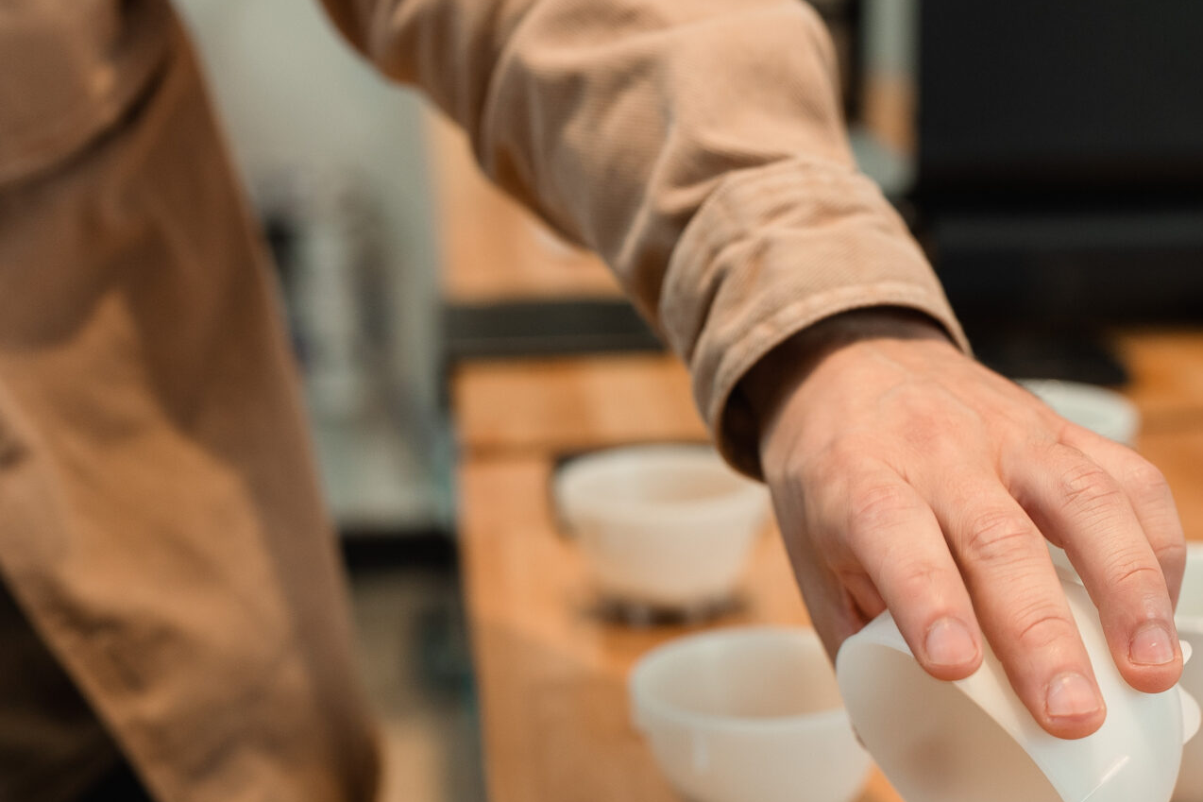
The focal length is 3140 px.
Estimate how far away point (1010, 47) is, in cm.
182.0
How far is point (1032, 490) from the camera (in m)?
0.904
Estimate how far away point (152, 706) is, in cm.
121.0
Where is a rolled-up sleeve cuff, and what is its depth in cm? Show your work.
Pixel: (784, 277)
Edge pixels: (682, 357), (885, 200)
Size in pixels = √((885 - 682)² + (357 - 200)²) = 257 px
Real size ≈ 8.1 cm
Depth = focal length × real size / size in pixels = 3140 × 8.1 / 257 = 99.0 cm
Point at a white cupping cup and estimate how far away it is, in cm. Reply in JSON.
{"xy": [1018, 760], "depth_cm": 91.4}
